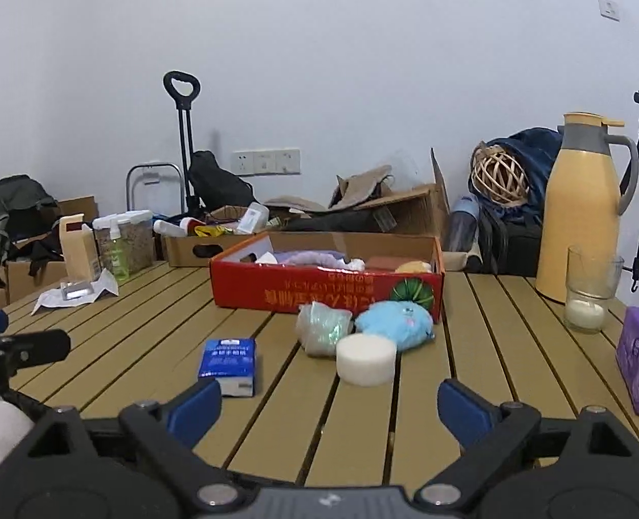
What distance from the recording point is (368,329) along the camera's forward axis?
412mm

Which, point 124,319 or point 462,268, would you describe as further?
point 462,268

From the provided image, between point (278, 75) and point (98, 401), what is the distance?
1.204 meters

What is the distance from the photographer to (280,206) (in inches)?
39.85

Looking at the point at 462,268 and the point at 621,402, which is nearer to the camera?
the point at 621,402

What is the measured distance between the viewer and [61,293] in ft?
2.103

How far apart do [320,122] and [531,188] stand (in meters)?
0.706

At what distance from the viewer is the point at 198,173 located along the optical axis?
112.7 cm

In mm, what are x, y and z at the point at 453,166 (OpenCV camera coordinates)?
(436, -314, 1172)

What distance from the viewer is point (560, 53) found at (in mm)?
970

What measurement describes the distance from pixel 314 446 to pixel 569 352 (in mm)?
323

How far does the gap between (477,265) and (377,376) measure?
459 mm

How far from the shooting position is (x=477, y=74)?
107.3cm

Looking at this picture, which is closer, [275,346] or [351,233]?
[275,346]

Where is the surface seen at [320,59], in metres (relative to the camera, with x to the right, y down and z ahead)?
(-0.002, -0.689, 1.177)

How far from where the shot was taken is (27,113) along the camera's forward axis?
146.8cm

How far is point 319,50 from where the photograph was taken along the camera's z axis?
1170mm

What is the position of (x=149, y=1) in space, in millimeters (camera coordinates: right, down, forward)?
(-723, -1118, 1221)

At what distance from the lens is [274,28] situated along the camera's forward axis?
117.7cm

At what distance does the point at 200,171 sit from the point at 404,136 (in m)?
0.661

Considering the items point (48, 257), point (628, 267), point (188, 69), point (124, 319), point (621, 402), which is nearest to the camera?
point (621, 402)

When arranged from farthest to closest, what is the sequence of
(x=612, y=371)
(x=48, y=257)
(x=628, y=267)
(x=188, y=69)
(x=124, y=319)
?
(x=188, y=69)
(x=628, y=267)
(x=48, y=257)
(x=124, y=319)
(x=612, y=371)

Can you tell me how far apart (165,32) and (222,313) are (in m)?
1.329
